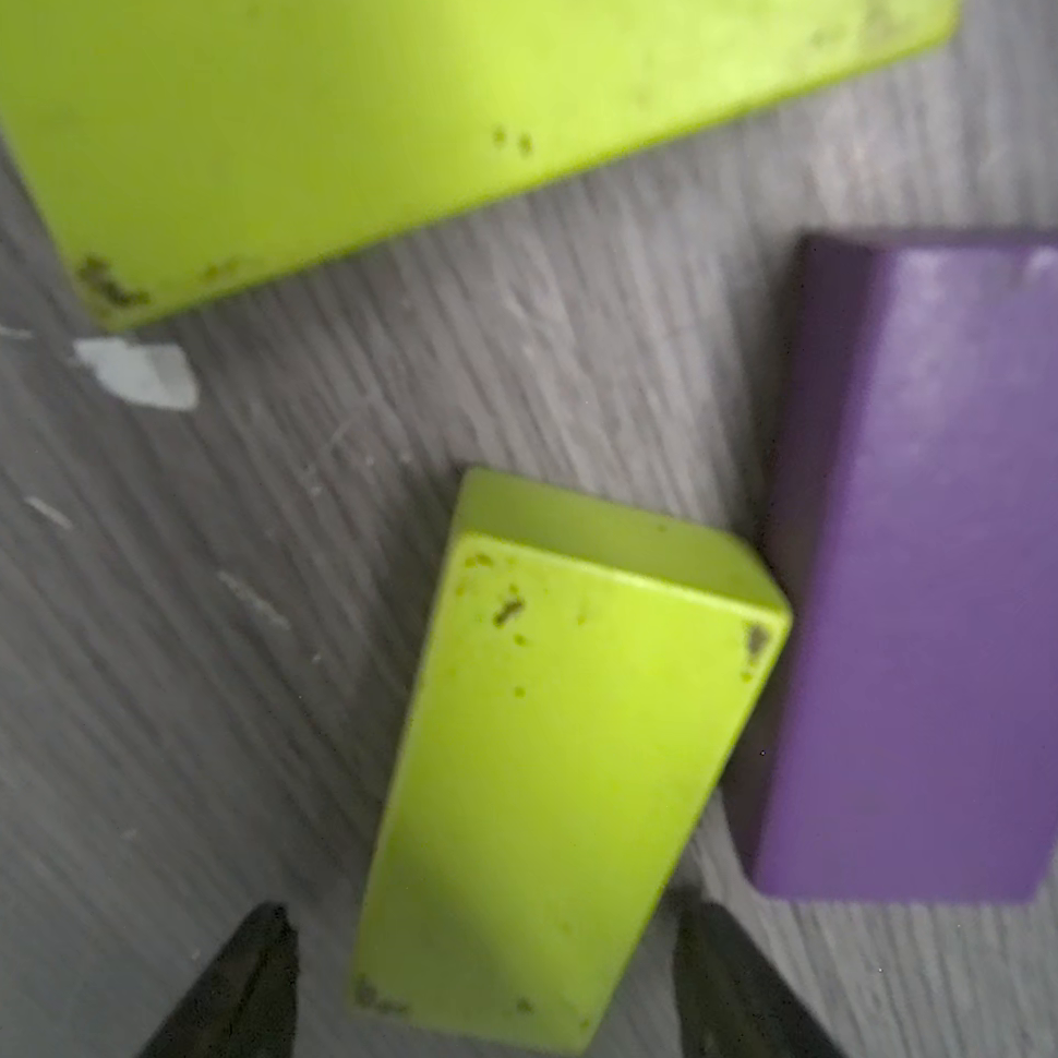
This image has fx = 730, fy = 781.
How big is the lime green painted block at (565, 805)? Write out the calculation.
True size ≈ 6.1 cm
Edge pixels: (509, 1041), (636, 510)
Size in pixels = √((636 - 509)² + (1041 - 510)²) = 546 px
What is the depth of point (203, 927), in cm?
10.2
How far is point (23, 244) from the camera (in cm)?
6.6
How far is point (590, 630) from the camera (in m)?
0.063
